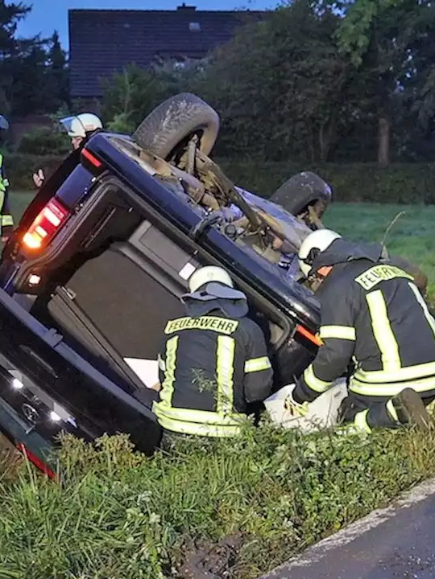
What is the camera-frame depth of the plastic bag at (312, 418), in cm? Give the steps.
Opposite edges: (264, 402), (347, 394)
Physical size parallel to the image plane ≈ 38.2 cm
Size in the image = √((347 - 264)² + (402 - 394)²) = 83 px
Focal length ≈ 1140 px
Depth = focal length · physical size / size in the image = 1140 · 38.2 / 83 = 524.7 cm
